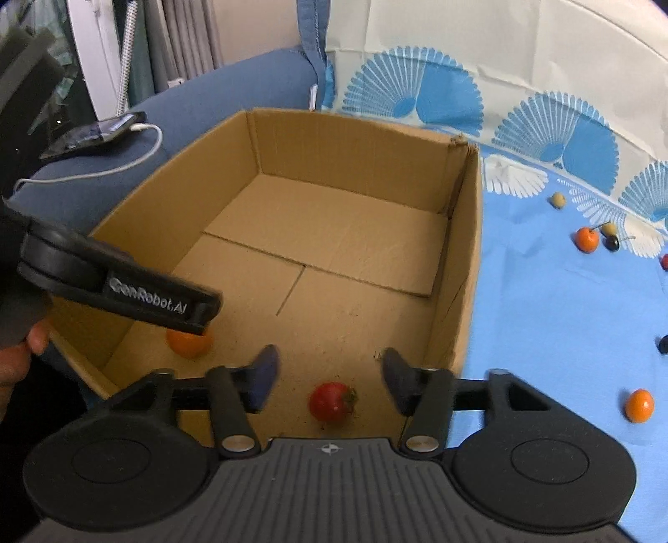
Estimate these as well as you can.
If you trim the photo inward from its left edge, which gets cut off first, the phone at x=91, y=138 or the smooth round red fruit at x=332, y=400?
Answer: the phone
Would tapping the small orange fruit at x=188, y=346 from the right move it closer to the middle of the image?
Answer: no
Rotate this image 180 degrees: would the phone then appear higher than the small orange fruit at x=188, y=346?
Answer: no
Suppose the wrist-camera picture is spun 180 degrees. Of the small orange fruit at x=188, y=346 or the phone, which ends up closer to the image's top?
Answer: the small orange fruit
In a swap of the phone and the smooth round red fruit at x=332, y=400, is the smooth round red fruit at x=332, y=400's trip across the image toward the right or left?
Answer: left
